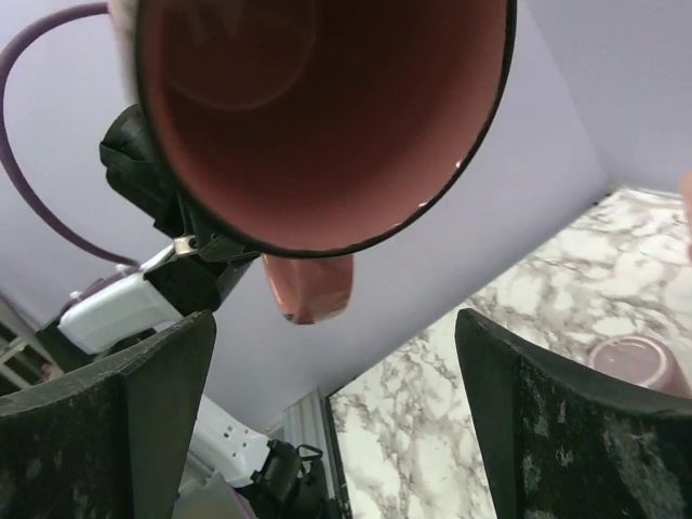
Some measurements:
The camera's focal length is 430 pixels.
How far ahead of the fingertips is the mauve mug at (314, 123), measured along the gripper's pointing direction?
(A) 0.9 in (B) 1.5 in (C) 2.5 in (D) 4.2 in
C

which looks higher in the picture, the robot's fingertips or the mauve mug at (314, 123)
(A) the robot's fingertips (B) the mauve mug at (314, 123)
B

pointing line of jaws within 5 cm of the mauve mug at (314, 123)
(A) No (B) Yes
B

